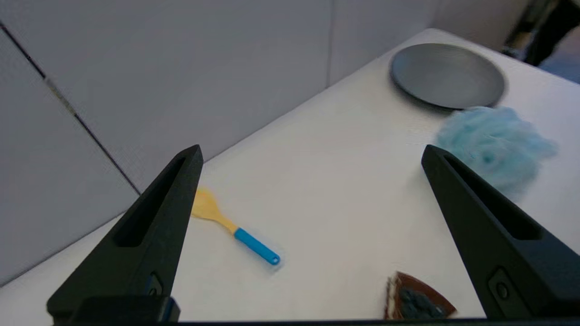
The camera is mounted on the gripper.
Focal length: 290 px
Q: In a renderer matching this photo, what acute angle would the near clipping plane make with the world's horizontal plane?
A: 39°
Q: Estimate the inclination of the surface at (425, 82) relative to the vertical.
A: 88°
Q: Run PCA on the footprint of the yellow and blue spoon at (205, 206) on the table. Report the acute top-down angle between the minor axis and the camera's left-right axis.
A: 43°
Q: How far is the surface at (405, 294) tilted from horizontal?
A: 13°
